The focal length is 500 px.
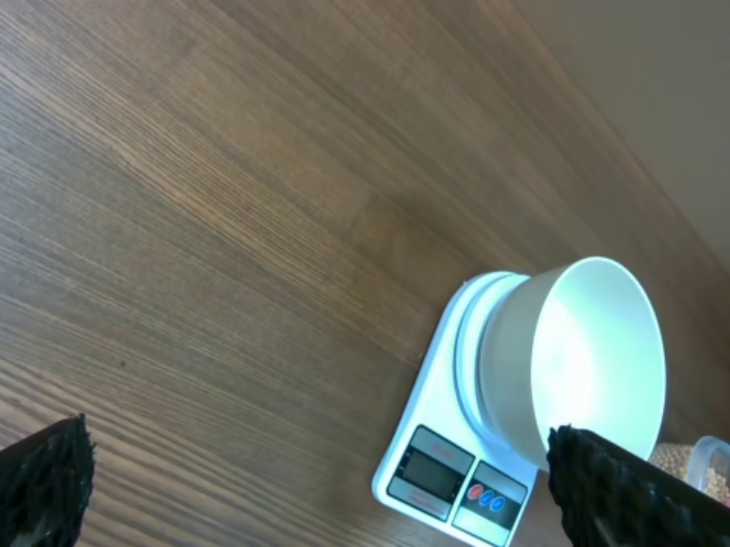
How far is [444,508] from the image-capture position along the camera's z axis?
379 millimetres

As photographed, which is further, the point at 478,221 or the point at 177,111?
the point at 478,221

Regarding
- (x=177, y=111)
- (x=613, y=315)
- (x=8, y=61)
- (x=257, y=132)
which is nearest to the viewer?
(x=8, y=61)

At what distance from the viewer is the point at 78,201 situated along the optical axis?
267 mm

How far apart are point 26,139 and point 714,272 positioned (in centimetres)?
82.5

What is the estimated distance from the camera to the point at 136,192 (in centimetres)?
28.5

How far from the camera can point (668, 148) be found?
60.4 centimetres

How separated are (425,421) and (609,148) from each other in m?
0.418

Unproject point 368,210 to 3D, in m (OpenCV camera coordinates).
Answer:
(0.002, -0.049, 0.383)

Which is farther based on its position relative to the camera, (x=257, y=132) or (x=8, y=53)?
(x=257, y=132)

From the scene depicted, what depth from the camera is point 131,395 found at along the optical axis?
0.274 metres

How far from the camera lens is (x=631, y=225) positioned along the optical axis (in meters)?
0.607

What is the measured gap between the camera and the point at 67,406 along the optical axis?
0.836 feet

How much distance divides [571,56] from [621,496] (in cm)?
56.4

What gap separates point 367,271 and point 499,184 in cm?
17.9

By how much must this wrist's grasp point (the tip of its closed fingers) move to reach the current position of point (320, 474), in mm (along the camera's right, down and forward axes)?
(-24, 105, 244)

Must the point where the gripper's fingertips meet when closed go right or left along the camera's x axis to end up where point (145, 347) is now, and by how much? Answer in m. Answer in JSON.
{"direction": "left", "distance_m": 0.121}

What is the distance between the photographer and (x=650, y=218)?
2.082 ft

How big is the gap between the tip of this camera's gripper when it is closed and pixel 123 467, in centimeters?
22.8

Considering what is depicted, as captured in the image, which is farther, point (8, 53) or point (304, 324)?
point (304, 324)

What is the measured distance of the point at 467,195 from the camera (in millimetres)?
448

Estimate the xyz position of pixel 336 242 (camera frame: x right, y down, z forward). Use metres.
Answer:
(-0.021, -0.023, 0.364)

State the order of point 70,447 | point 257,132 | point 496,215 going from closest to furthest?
point 70,447, point 257,132, point 496,215

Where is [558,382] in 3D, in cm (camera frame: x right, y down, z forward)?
(16.6, 9.4, 43.4)

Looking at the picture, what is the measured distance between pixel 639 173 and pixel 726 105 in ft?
0.380

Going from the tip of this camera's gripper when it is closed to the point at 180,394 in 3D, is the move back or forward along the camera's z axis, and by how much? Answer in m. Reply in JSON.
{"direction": "forward", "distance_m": 0.195}

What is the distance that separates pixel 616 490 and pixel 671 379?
25.43 inches
